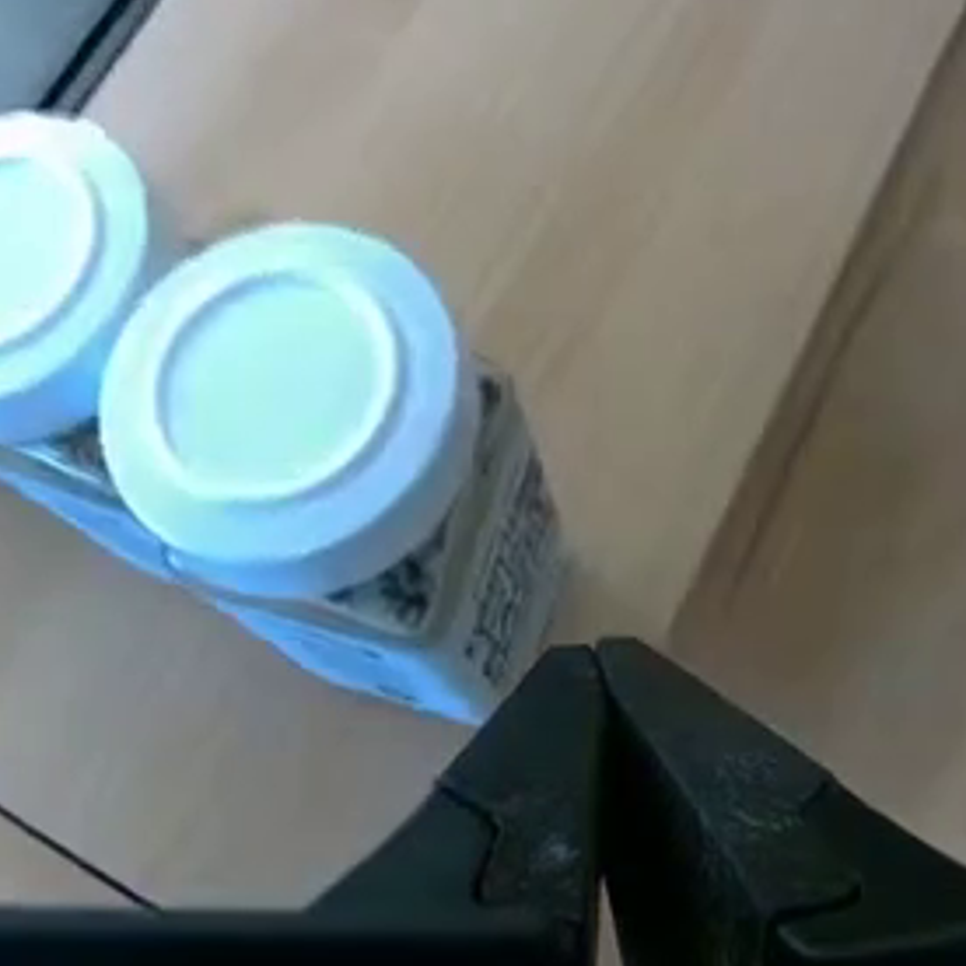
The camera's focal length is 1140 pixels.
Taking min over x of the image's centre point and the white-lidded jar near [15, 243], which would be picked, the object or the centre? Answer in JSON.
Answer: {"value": "the object"}
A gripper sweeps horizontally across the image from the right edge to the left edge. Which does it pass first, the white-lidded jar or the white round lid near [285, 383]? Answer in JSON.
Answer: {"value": "the white round lid"}
